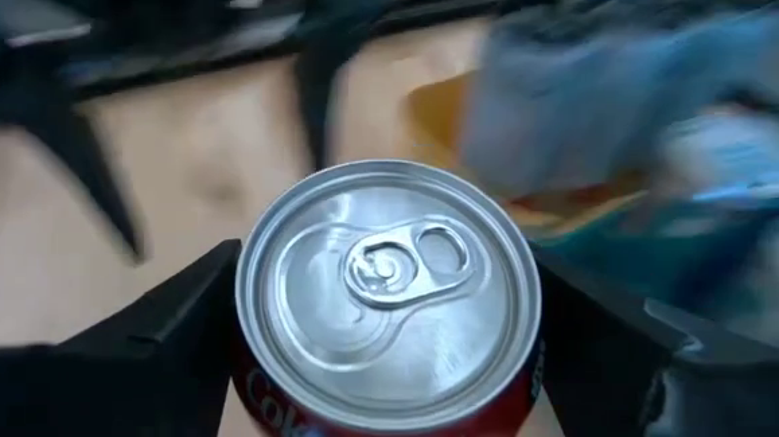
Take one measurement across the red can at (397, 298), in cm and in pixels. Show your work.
Actual size ≈ 5.6 cm
Endpoints: (236, 298), (540, 298)
Size in the image = 540 - 236 = 304 px
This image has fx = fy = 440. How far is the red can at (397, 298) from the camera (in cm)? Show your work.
Depth = focal length * actual size / size in the image = 440 * 5.6 / 304 = 8.1 cm
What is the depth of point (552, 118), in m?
0.237
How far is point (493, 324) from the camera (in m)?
0.078
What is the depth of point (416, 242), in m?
0.088
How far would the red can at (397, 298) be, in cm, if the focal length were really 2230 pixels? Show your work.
Depth = focal length * actual size / size in the image = 2230 * 5.6 / 304 = 41.1 cm
